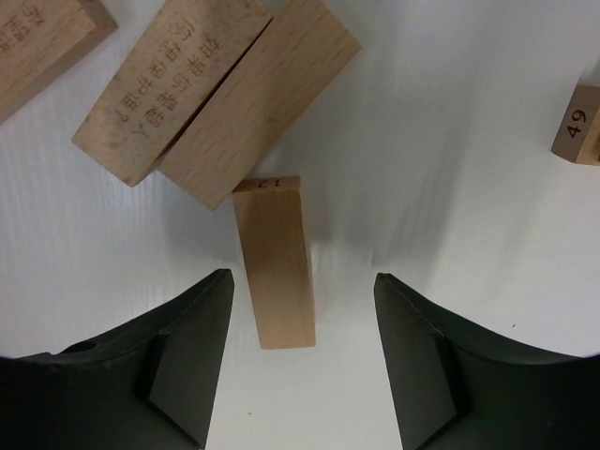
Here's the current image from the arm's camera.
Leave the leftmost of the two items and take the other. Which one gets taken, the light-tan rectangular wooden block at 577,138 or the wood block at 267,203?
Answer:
The light-tan rectangular wooden block.
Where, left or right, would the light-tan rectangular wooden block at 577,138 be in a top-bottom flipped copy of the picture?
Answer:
Right.
